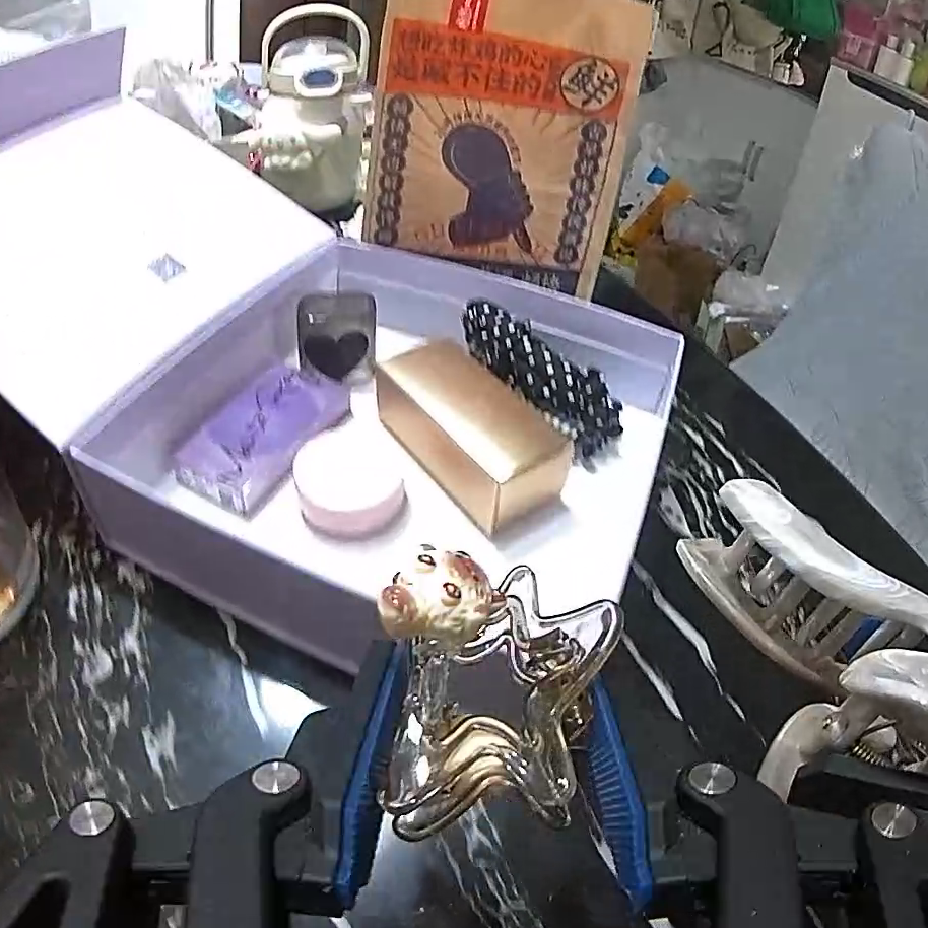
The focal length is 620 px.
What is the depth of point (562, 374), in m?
0.306
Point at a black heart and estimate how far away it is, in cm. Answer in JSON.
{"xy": [328, 353], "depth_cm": 32.8}
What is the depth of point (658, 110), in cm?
189.7
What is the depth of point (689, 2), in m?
1.574
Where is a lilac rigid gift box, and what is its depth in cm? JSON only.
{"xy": [23, 202], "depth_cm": 24.4}
